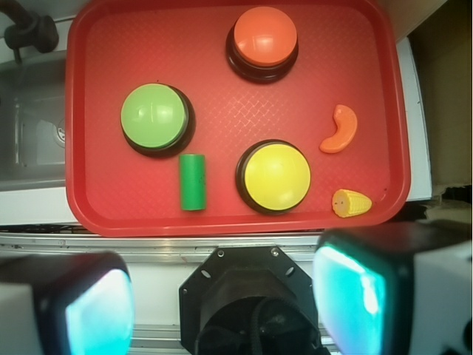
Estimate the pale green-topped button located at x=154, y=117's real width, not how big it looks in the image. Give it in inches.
2.9 inches

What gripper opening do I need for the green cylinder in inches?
1.1 inches

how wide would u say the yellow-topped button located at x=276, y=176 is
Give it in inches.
2.8 inches

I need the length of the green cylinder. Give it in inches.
2.5 inches

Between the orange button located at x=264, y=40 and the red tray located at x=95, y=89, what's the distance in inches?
8.4 inches

